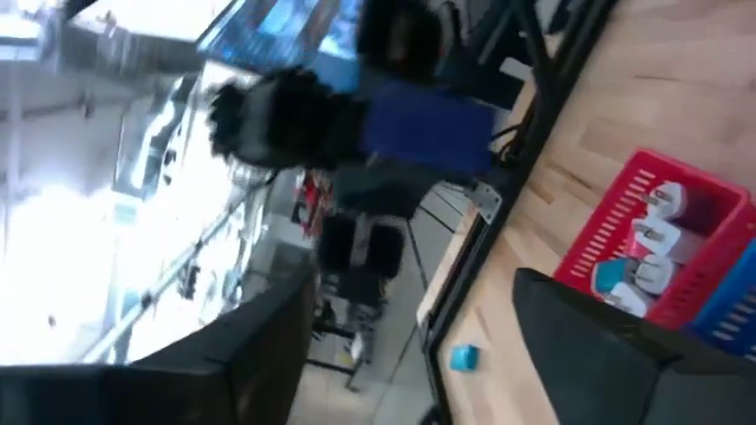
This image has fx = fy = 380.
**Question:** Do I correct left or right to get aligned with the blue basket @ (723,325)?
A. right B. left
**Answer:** A

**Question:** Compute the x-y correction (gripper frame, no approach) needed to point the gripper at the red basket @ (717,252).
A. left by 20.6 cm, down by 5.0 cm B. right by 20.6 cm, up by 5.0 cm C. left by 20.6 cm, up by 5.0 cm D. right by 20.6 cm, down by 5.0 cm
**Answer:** D

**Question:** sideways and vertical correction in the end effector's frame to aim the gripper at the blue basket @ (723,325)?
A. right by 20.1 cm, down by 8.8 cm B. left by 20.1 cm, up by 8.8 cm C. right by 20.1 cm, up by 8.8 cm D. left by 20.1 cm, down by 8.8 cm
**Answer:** A

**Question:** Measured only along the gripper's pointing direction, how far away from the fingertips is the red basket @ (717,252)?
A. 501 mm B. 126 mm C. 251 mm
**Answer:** B

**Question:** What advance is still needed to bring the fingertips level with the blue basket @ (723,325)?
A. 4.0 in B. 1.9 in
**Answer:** A

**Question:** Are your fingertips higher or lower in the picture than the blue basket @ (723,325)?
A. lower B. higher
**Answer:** B

